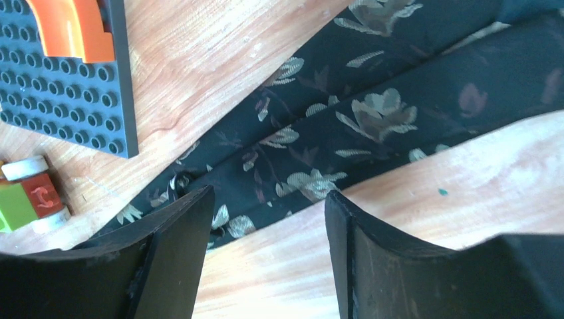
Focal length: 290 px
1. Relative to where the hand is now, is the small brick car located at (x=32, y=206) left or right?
Left.
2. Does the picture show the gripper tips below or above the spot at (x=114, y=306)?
Above.
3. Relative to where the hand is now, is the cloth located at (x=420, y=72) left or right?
Right.
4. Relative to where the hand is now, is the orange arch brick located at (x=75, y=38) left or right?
Left.
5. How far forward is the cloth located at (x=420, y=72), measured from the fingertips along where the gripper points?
1.9 centimetres.
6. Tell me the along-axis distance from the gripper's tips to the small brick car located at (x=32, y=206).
3.0 centimetres.
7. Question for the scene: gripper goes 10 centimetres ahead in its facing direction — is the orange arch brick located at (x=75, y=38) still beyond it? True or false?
False.
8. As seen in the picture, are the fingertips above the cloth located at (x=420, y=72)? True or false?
False.
